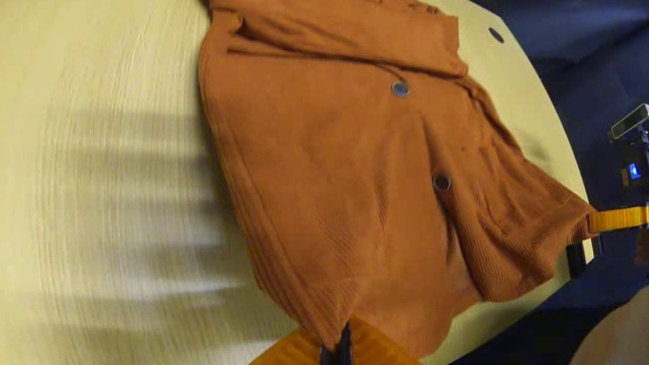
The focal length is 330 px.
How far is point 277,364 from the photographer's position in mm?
89

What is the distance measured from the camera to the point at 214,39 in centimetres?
26.6

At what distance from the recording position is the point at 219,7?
0.28 m

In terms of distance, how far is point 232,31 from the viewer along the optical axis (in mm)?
279

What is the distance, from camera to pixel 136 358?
0.558 ft

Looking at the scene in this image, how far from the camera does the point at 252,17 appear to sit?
0.933ft

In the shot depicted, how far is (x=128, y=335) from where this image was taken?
175 millimetres

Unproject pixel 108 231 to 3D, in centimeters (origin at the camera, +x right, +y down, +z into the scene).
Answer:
(-16.1, 4.0, 19.5)

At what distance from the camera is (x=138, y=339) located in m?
0.18

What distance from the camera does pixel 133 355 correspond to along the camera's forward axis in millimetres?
170
